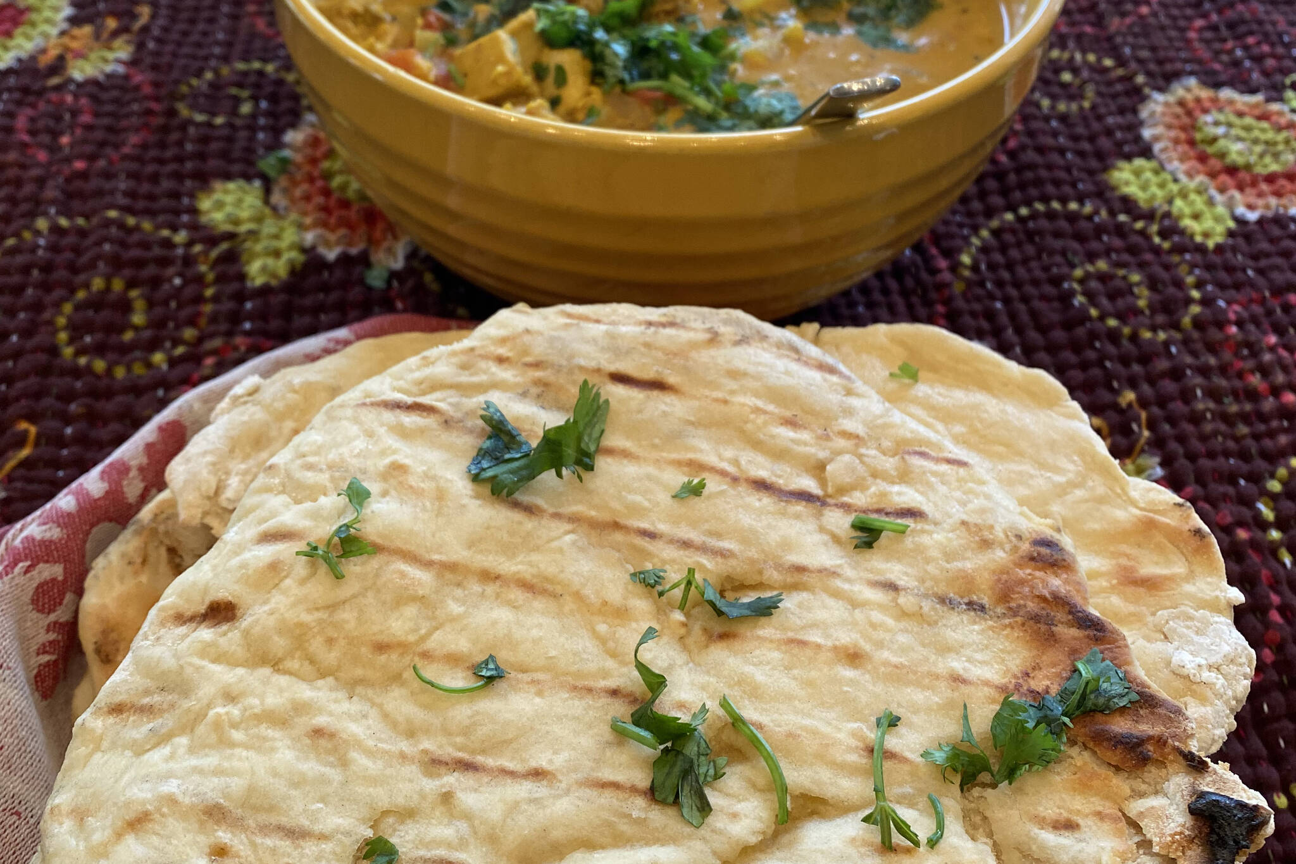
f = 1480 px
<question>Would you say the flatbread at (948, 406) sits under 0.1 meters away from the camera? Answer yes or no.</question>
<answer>no</answer>
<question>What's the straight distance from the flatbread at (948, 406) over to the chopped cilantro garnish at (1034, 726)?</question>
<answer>about 0.093 meters</answer>
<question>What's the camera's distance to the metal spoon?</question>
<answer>about 0.319 meters</answer>
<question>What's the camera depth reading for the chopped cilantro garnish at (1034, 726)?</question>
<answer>about 0.267 meters</answer>
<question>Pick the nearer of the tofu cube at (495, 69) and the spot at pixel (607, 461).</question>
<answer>the spot at pixel (607, 461)</answer>
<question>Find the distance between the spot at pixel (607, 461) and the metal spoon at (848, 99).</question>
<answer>about 0.095 meters</answer>
